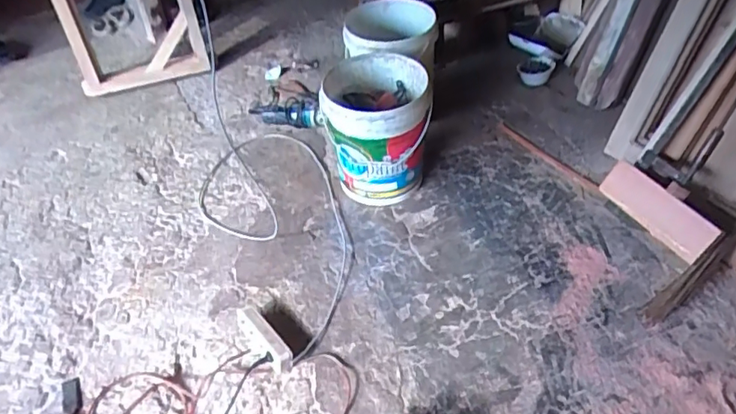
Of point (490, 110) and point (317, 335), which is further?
point (490, 110)

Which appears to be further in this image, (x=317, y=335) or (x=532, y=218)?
(x=532, y=218)

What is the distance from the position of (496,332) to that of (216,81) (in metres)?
1.378

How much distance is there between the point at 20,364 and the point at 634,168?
1.745m

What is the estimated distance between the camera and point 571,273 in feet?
5.008

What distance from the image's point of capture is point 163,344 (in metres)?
1.480

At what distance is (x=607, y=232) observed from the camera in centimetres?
162.3

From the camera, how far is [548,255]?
62.29 inches

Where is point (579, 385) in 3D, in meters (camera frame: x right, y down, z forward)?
(0.485, 0.410, 1.300)

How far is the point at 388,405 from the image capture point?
4.286 feet

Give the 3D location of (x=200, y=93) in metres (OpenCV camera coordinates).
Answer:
(-0.650, -0.441, 2.234)

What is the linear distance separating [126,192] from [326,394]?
3.250 feet

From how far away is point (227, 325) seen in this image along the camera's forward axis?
1.483m

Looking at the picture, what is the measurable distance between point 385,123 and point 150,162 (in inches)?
34.58

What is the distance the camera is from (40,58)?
2.421 metres

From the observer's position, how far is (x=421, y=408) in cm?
129.2

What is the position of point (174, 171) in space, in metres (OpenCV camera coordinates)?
(-0.633, -0.115, 1.886)

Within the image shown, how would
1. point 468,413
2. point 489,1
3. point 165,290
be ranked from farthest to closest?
point 489,1
point 165,290
point 468,413

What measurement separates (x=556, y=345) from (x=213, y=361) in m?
0.847

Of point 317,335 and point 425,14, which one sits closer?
point 317,335

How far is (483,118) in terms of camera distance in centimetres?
206.2

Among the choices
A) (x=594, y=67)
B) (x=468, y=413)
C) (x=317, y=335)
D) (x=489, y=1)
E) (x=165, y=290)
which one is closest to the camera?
(x=468, y=413)

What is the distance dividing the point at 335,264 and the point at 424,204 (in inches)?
14.45
